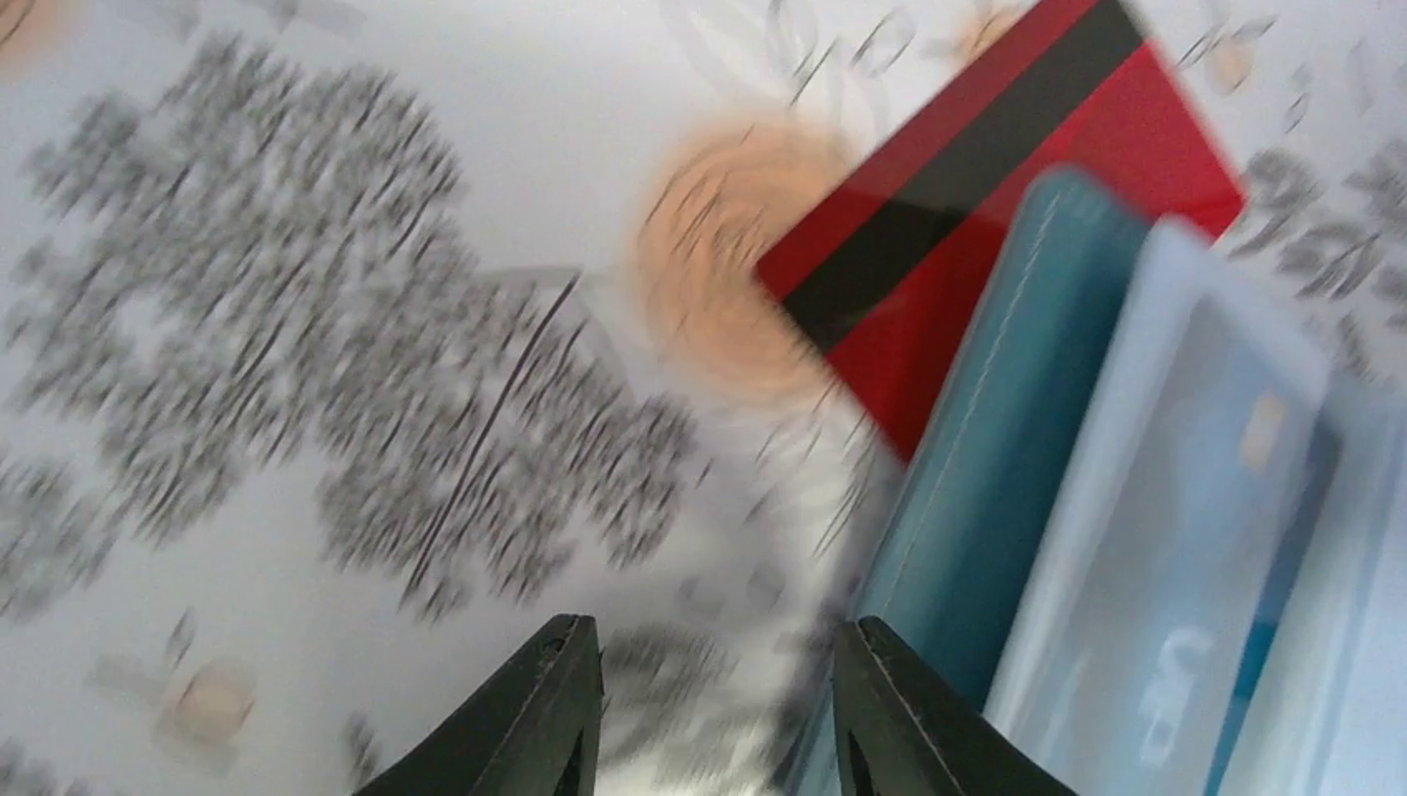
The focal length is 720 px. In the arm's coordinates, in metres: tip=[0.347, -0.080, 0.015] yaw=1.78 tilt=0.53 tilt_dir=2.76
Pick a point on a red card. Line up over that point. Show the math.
Red card: pixel (1062, 98)
Where the gripper would land: (701, 634)
Offset right in the image ≈ 0.064 m
Offset up in the image ≈ 0.084 m
Image right, in the arm's axes = (cos(yaw), sin(yaw)) = (cos(1.78), sin(1.78)) = (-0.208, 0.978)
Image up, in the arm's axes = (-sin(yaw), cos(yaw)) = (-0.978, -0.208)
Move = offset right * image right + offset up * image up = 0.064 * (-0.208, 0.978) + 0.084 * (-0.978, -0.208) = (-0.095, 0.045) m
Goal = tip + move = (0.347, -0.080) + (-0.095, 0.045) = (0.252, -0.035) m
Length of the move = sqrt((-0.095)^2 + 0.045^2) = 0.105 m
Lined up to begin with (within 0.02 m)? 0.105 >= 0.02, so no
